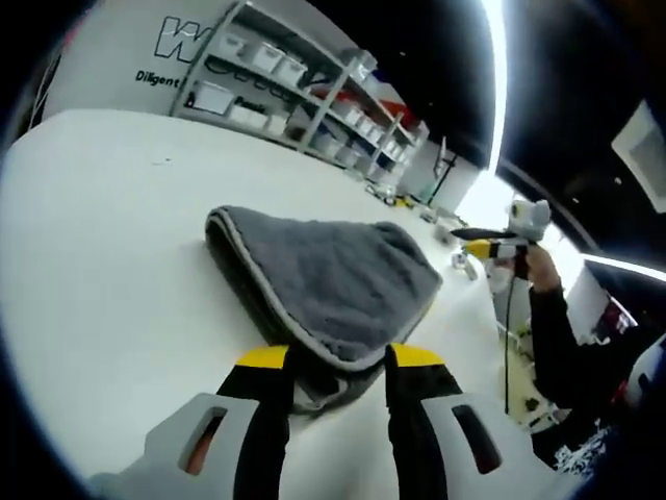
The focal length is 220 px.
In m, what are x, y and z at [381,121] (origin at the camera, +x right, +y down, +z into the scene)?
(0.832, -2.385, 3.560)

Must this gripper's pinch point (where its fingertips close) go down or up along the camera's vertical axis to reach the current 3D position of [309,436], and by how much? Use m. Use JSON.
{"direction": "down", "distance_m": 0.049}

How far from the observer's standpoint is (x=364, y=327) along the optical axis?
143 mm

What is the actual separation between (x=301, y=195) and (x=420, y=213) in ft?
4.200

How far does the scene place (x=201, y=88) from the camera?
1.328m

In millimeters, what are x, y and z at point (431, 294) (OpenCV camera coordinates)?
(123, 58, 264)

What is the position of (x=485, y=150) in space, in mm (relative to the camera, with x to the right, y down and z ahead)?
(3367, -2243, 3793)

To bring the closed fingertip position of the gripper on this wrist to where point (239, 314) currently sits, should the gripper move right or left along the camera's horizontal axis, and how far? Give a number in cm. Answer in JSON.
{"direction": "left", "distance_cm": 6.4}

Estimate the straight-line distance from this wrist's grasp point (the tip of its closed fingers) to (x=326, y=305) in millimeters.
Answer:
26

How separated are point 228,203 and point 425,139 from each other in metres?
5.895

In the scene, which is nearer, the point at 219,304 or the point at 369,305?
the point at 219,304

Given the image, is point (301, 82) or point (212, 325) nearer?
point (212, 325)

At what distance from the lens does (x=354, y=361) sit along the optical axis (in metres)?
0.110

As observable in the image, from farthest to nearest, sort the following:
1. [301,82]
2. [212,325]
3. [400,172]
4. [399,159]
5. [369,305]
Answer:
[400,172]
[399,159]
[301,82]
[369,305]
[212,325]

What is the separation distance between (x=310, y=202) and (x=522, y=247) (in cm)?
41.0

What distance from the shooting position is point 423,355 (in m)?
0.091

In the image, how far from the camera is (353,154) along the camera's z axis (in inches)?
131.51

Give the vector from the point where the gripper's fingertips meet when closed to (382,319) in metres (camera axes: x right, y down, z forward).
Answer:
(0.038, 0.004, 0.041)

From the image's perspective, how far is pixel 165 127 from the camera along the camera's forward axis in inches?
16.54

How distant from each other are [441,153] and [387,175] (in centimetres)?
285.5

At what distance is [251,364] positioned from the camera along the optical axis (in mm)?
82

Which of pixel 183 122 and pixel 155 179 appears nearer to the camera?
pixel 155 179

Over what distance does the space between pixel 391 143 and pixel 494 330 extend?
3.995m

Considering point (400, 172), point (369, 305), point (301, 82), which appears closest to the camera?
point (369, 305)

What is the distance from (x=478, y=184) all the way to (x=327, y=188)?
584.3 centimetres

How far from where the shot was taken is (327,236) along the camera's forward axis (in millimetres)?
242

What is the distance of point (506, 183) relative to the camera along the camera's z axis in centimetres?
438.0
